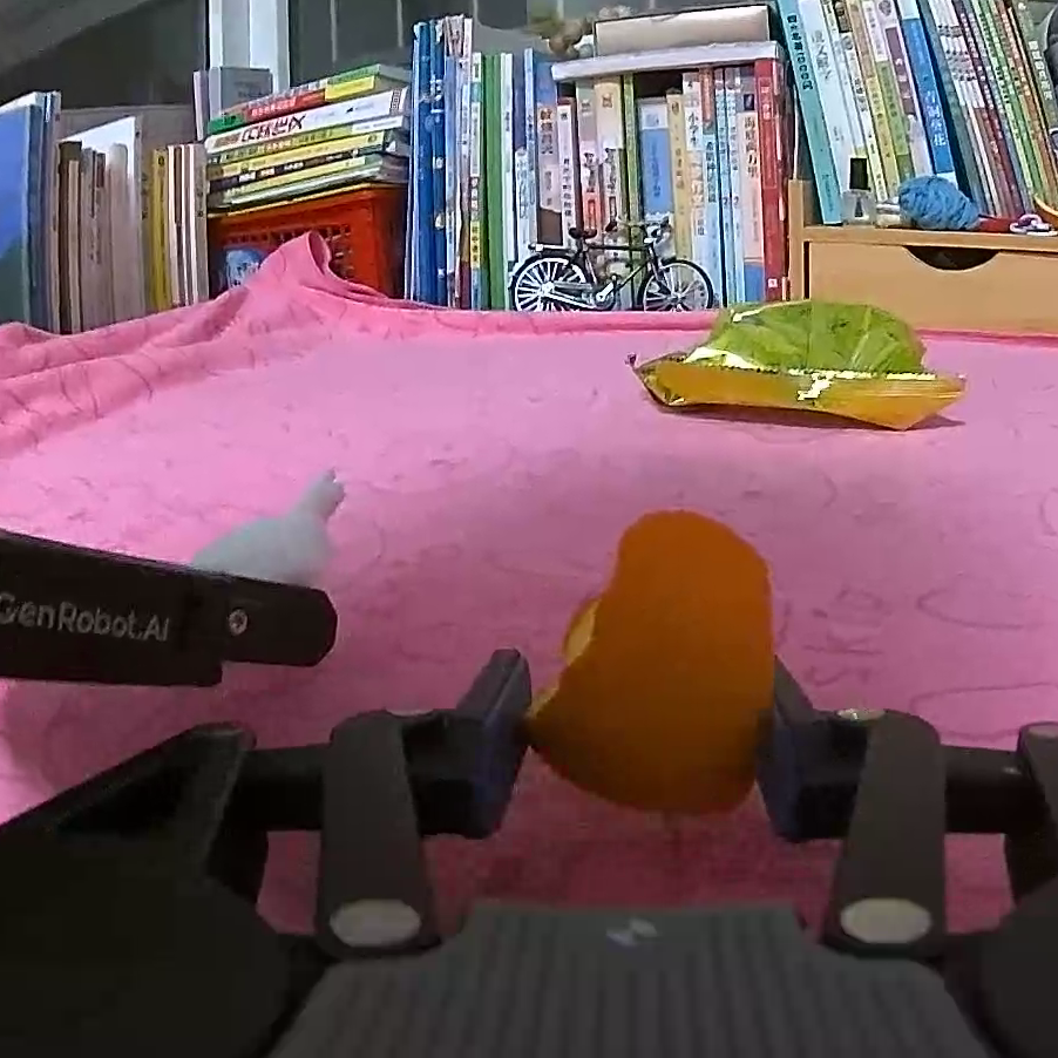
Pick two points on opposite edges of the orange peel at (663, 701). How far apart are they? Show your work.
Real span: about 4.3 cm
Endpoints: (614, 804), (742, 537)
Apparent span = sqrt((742 - 614)^2 + (804 - 537)^2) = 296 px
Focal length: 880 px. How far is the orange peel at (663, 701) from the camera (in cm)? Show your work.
Depth = focal length * real span / apparent span = 880 * 4.3 / 296 = 12.8 cm
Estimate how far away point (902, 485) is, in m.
0.341
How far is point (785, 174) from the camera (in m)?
0.699
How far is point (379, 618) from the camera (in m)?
0.254
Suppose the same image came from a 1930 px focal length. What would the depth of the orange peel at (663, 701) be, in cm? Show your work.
Depth = focal length * real span / apparent span = 1930 * 4.3 / 296 = 28.0 cm
